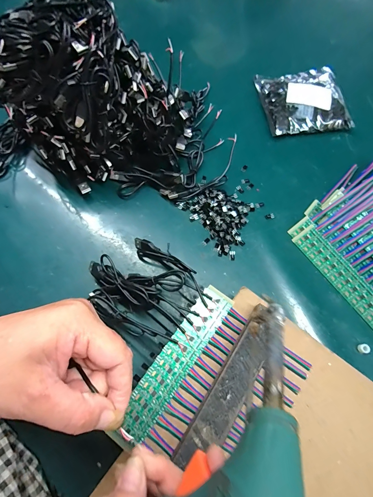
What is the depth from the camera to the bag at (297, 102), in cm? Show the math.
Edges: (262, 107), (343, 97)
True size across the line of sight ≈ 13.8 cm
Size in the image = √((343 − 262)² + (107 − 97)²) = 82 px
Focal length ≈ 260 px
Depth = focal length × true size / size in the image = 260 × 13.8 / 82 = 43.8 cm
